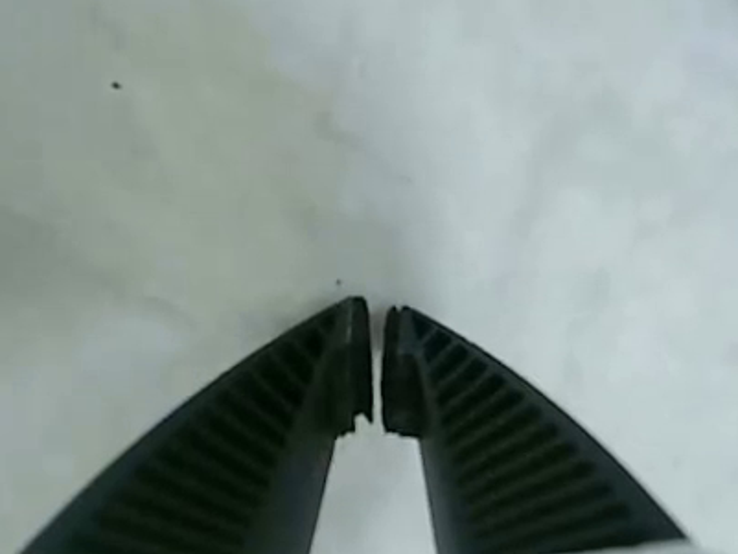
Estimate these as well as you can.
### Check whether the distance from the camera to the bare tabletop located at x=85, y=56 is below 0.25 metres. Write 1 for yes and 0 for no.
1

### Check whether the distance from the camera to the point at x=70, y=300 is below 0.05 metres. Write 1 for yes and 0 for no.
0

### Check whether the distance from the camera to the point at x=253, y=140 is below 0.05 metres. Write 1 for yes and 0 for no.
0

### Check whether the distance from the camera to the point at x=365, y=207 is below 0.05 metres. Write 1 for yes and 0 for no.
0

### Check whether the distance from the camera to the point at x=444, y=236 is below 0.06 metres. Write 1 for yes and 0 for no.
0

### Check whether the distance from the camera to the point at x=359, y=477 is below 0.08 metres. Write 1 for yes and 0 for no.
0

